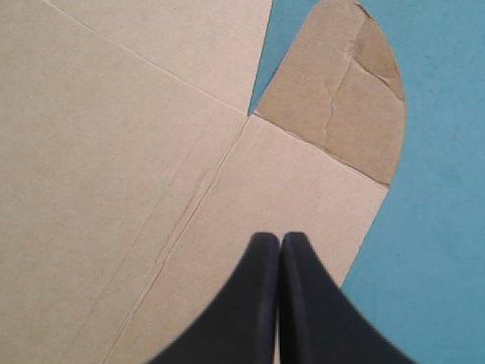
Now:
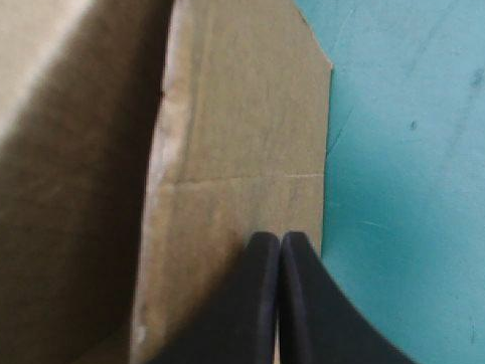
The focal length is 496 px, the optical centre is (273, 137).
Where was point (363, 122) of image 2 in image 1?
[292, 63]
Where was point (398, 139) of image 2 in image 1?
[319, 76]
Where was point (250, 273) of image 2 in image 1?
on the gripper
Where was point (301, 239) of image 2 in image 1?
on the gripper
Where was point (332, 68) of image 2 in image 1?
[269, 24]
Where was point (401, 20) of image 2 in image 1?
out of view
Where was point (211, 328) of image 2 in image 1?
on the gripper
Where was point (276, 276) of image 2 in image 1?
on the gripper
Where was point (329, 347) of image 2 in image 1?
on the gripper
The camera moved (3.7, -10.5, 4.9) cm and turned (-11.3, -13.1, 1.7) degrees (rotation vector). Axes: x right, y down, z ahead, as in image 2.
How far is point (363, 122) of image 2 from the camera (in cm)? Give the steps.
Same point in image 1: (292, 63)
Lens distortion: small
Without the rotation = (292, 63) rotated by (11.3, 13.1, -1.7) degrees = (409, -49)
Disparity in y = -49 − 122 = -171 px
Pixels from centre = -49 − 137 = -186 px
Depth = (focal length × move down − pixels from centre × move ahead) ÷ disparity = (496 × (-10.5) − (-186) × 4.9) ÷ (-171) = (-5208 − (-911.4)) ÷ (-171) = -4296.6 ÷ (-171) = 25.1 cm
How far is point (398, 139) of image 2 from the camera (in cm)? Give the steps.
Same point in image 1: (319, 76)
Lens distortion: small
Without the rotation = (319, 76) rotated by (11.3, 13.1, -1.7) degrees = (440, -37)
Disparity in y = -37 − 139 = -176 px
Pixels from centre = -37 − 137 = -174 px
Depth = (focal length × move down − pixels from centre × move ahead) ÷ disparity = (496 × (-10.5) − (-174) × 4.9) ÷ (-176) = (-5208 − (-852.6)) ÷ (-176) = -4355.4 ÷ (-176) = 24.7 cm
